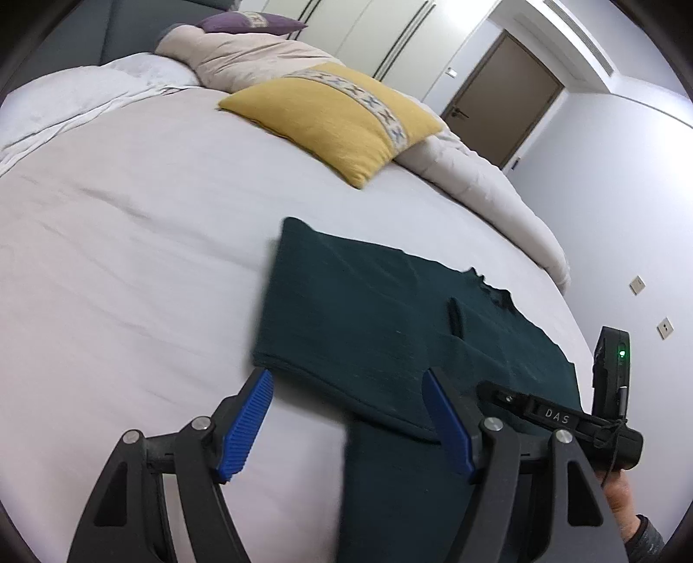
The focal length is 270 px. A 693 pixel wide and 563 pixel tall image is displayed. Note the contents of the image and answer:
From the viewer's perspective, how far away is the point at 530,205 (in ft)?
6.043

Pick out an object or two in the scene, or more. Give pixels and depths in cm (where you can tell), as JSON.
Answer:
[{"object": "purple pillow", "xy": [246, 21]}, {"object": "cream duvet", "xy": [489, 186], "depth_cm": 67.1}, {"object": "dark green sweater", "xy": [377, 312], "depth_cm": 22.1}, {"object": "yellow pillow", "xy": [341, 116], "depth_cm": 43.1}, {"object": "white bed", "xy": [129, 242], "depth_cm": 16.0}]

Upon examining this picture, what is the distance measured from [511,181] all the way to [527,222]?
82.95 inches

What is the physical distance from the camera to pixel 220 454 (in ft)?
0.199

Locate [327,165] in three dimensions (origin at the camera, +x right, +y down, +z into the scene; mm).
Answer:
(-36, -238, 439)

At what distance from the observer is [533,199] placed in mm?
1824

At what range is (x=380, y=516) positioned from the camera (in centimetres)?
11.8

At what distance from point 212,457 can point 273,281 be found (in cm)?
14.9

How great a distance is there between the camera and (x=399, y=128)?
0.492 meters

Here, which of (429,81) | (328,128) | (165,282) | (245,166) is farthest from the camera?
(429,81)

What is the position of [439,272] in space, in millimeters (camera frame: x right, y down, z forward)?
(125, -32, 340)

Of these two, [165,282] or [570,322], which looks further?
[570,322]

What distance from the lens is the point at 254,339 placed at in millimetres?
169

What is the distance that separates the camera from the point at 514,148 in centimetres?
207.4

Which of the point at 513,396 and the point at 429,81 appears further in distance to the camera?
the point at 429,81

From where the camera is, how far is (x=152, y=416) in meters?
0.104

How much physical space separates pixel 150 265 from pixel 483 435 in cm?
22.2

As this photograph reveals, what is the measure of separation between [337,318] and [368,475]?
0.114 meters
